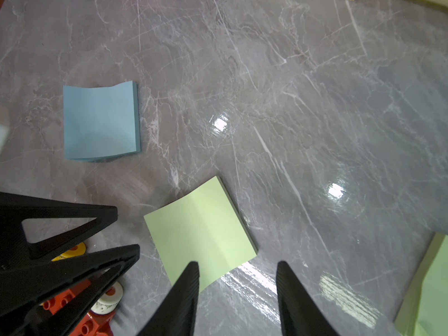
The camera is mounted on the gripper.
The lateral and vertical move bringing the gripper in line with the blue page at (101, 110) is 158 mm left and 43 mm up.
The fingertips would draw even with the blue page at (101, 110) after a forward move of 154 mm.
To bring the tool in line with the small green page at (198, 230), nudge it left.
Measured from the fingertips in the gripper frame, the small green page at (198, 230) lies 40 mm left, 46 mm down and 72 mm forward.
